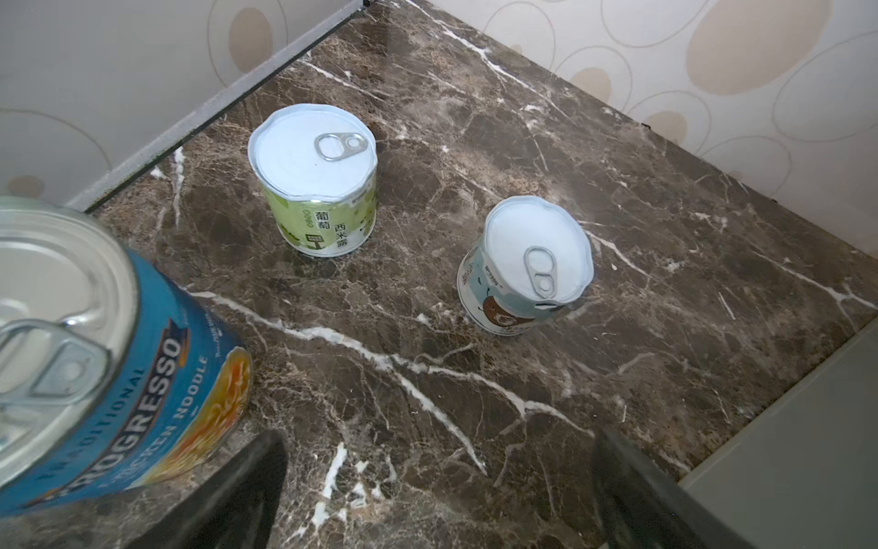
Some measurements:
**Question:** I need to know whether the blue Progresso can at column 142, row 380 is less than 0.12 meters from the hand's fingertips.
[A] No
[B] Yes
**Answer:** B

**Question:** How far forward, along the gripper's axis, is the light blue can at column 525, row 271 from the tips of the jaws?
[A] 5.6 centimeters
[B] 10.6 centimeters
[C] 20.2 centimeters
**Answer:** B

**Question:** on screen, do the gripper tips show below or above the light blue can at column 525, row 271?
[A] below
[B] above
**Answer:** A

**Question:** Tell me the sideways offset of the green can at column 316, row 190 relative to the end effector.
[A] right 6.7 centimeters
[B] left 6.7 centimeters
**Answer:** B

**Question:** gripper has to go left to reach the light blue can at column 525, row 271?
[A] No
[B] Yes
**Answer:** A

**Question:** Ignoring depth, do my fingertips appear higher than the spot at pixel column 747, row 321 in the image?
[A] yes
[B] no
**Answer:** B

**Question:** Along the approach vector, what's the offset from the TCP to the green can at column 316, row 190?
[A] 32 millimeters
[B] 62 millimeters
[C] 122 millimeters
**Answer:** C

